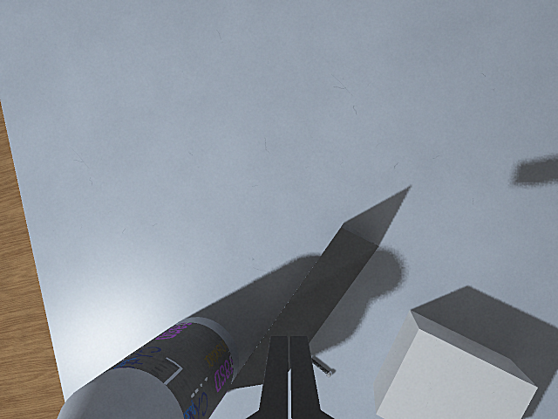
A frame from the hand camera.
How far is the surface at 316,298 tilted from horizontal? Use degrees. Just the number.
62

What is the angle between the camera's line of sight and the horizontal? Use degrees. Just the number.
79

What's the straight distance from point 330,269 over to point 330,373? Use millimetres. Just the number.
87

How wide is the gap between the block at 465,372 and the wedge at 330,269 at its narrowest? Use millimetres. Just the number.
43

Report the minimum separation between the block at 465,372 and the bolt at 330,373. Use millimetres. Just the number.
30

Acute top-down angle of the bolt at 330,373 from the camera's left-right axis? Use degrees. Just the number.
36

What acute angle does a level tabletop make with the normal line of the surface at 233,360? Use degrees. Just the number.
0

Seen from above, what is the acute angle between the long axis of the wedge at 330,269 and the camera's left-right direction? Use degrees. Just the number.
56

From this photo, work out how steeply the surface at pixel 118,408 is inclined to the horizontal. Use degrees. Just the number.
60

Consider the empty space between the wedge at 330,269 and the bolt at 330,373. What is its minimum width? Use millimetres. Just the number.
7

